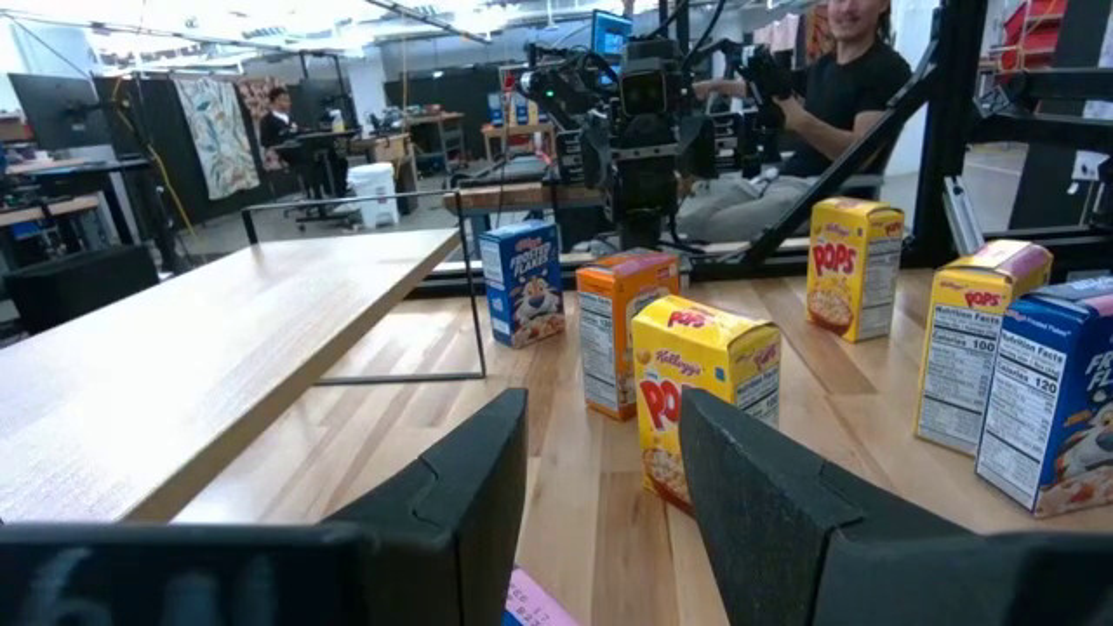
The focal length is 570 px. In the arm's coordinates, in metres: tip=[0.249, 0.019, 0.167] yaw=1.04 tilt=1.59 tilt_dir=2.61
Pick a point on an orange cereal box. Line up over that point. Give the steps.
Orange cereal box: pixel (628, 279)
Going straight down, the gripper lands: below the image
Error right in the image: about 0.031 m
Error up in the image: about 0.300 m
Image right, in the arm's axes = (cos(yaw), sin(yaw)) = (cos(1.04), sin(1.04)) = (0.506, 0.862)
Image up, in the arm's axes = (-sin(yaw), cos(yaw)) = (-0.862, 0.506)
Move = error right * image right + error up * image up = 0.031 * (0.506, 0.862) + 0.300 * (-0.862, 0.506) = (-0.243, 0.179) m
New position = tip + move = (0.249, 0.019) + (-0.243, 0.179) = (0.006, 0.198) m
Distance to move = sqrt((-0.243)^2 + 0.179^2) = 0.302 m
Lined up before the move (within 0.02 m)? 0.302 >= 0.02, so no
